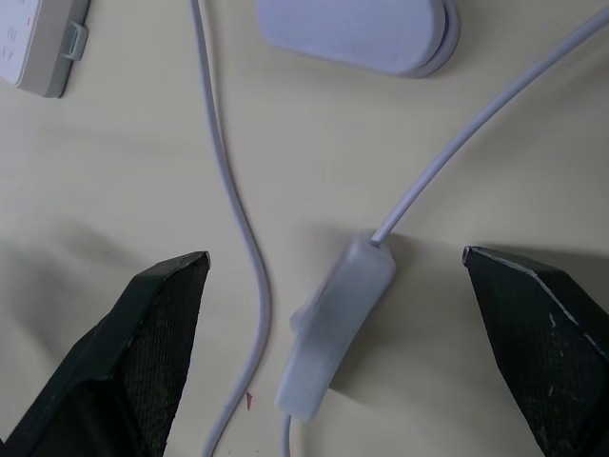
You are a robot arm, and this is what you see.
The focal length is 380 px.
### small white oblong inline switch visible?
Yes.

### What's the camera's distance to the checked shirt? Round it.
I can't answer that: there isn't a checked shirt in the photo.

